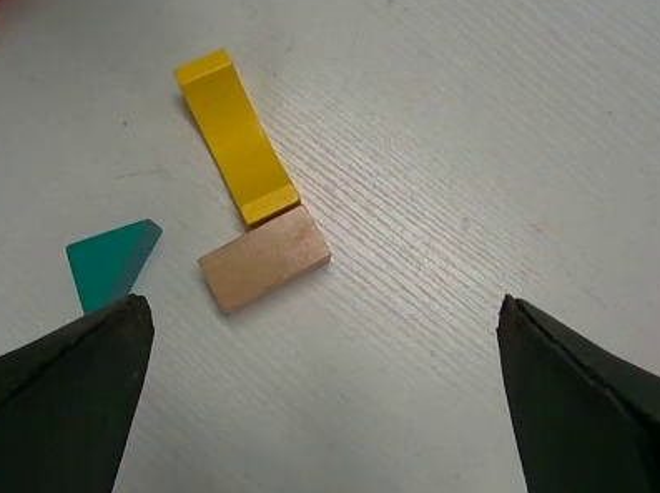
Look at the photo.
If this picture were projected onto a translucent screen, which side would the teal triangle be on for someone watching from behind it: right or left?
right

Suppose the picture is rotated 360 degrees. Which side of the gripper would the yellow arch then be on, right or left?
left

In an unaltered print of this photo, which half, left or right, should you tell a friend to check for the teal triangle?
left

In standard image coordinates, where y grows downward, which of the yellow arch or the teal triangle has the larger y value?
the teal triangle

